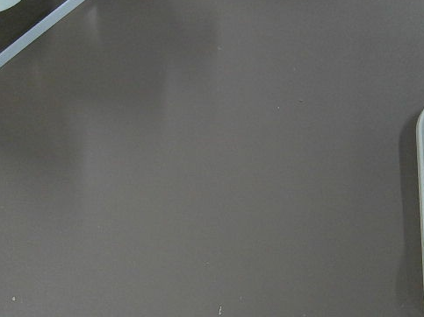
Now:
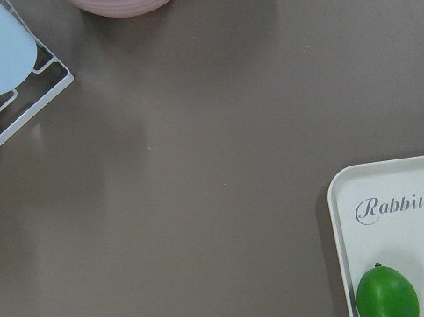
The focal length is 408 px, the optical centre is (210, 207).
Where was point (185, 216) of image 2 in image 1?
[252, 130]
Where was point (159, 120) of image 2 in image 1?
[233, 17]
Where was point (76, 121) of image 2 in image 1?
[139, 7]
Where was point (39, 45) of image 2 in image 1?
out of view
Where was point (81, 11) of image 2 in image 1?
out of view
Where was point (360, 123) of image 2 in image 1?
out of view
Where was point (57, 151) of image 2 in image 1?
[114, 40]
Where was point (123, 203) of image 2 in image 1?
[184, 108]
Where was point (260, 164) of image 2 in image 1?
[343, 80]
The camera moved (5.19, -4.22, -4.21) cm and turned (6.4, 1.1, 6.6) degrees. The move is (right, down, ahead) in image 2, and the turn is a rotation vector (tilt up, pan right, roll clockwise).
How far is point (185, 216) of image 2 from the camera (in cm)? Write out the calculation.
Match in image 1: (252, 130)
Lens distortion: small
Corrected for the turn = (252, 130) rotated by (-6.4, -1.1, -6.6) degrees = (237, 173)
Parallax in x = 237 - 185 = 52 px
Pixels from centre = 237 - 210 = 27 px
Depth = (focal length * move right - pixels from centre * move ahead) / parallax = (408 * 5.19 - 27 * (-4.21)) / 52 = (2117.52 - (-113.67)) / 52 = 2231.19 / 52 = 42.9 cm
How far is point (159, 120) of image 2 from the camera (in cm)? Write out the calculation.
Match in image 1: (233, 17)
Lens distortion: small
Corrected for the turn = (233, 17) rotated by (-6.4, -1.1, -6.6) degrees = (206, 69)
Parallax in y = 69 - 120 = -51 px
Pixels from centre = 69 - 207 = -138 px
Depth = (focal length * move down - pixels from centre * move ahead) / parallax = (408 * (-4.22) - (-138) * (-4.21)) / (-51) = (-1721.76 - 580.98) / (-51) = -2302.74 / (-51) = 45.2 cm
